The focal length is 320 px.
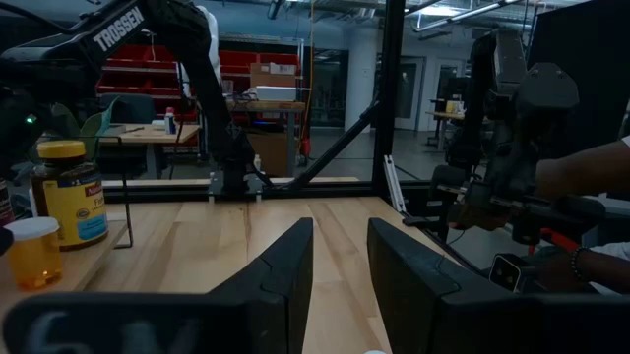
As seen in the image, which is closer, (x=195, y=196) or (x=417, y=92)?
(x=195, y=196)

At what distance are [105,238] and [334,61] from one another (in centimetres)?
495.4

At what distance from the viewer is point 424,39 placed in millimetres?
4793

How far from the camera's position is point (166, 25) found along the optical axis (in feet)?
1.589

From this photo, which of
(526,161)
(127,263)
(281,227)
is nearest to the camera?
(526,161)

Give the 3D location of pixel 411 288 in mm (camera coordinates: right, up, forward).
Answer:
(21, -24, 71)

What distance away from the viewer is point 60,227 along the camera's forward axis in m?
0.398

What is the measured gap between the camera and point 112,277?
0.432m

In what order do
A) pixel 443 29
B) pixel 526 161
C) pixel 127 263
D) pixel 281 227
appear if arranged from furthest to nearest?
pixel 443 29, pixel 281 227, pixel 127 263, pixel 526 161

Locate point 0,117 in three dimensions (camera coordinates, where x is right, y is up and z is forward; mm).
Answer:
(-310, 61, 309)

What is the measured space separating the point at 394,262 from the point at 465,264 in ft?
1.624

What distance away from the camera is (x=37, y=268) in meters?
0.336

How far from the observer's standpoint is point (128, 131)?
250.4 centimetres

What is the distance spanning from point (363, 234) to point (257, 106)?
2235 mm

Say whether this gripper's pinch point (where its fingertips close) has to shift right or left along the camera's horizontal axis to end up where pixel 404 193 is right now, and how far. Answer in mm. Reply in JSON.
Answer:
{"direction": "right", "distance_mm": 209}

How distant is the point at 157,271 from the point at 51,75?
27.6 cm

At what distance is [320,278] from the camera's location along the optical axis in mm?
456

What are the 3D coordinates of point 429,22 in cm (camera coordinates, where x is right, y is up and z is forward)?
(168.9, 238.2, 476.2)

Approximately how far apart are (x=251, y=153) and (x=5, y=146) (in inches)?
18.59

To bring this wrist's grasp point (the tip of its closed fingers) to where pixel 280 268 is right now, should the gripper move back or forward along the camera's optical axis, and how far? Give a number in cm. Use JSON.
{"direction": "back", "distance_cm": 4.1}

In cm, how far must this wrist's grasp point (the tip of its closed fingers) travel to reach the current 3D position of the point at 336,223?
54.3

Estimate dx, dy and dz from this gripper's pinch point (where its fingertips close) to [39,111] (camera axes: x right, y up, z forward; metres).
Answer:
(-0.308, 0.093, 0.229)

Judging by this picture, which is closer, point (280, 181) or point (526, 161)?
point (526, 161)

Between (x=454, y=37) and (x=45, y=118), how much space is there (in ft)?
17.960

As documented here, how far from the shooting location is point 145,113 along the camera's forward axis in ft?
10.748

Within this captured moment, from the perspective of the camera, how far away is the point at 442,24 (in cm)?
473.8

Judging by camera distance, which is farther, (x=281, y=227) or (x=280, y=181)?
(x=280, y=181)
